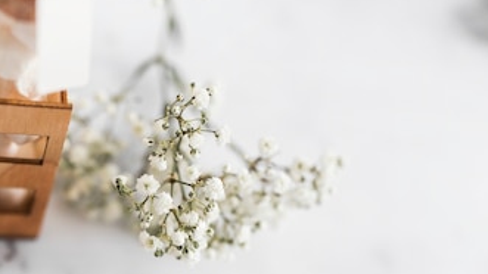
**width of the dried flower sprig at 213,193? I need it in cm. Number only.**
8.2

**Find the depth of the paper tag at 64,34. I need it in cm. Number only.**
51.0

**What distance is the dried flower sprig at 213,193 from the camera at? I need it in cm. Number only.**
54.7

